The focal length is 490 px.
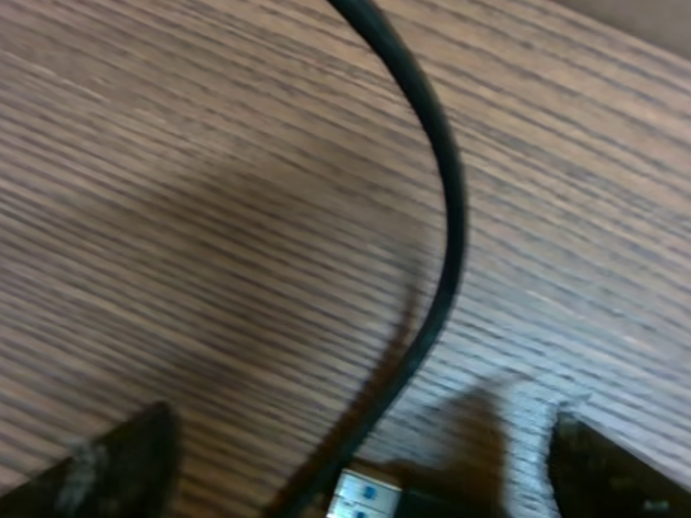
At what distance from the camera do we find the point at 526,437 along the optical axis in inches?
4.48

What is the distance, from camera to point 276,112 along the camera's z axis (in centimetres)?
13.3

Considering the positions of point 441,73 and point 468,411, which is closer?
point 468,411

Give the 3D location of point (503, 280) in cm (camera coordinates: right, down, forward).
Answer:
(4.0, 0.6, 12.3)

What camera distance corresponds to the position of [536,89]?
0.444 feet

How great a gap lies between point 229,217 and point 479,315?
2.66 inches

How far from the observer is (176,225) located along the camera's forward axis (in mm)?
125

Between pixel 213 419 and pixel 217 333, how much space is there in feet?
0.065

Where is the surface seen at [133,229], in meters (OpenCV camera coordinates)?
(-0.053, -0.007, 0.125)

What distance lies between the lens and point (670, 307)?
12.2 cm

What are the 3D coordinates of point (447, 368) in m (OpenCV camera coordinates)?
(0.025, 0.026, 0.117)

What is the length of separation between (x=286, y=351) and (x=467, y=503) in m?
0.054

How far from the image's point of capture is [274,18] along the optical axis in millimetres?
140

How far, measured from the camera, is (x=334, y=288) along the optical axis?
122mm

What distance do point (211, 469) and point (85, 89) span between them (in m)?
0.104

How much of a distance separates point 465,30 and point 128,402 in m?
0.133

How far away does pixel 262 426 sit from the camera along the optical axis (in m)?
0.114

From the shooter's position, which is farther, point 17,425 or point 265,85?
point 265,85

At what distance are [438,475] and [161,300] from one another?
7.8 centimetres

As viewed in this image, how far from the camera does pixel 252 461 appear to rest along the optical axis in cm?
11.2
